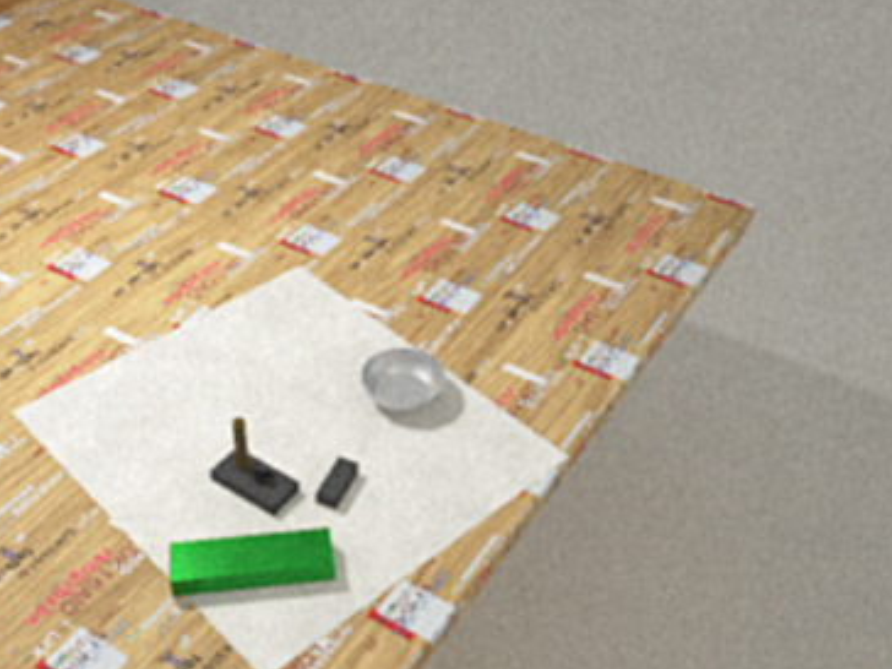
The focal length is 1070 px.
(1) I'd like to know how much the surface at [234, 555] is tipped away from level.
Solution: Around 0°
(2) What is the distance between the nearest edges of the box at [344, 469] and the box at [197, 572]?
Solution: Around 3.6cm
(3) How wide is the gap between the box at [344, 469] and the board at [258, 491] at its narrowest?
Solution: Around 1.9cm
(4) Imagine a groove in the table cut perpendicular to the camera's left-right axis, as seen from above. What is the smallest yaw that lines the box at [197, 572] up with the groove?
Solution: Around 76°
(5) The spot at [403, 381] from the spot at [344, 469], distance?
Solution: Around 14.2cm
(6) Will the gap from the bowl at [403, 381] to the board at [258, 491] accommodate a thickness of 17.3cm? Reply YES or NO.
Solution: NO
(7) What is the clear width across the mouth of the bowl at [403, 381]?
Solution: Around 8.1cm
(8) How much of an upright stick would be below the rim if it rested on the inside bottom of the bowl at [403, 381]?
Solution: Around 2.1cm
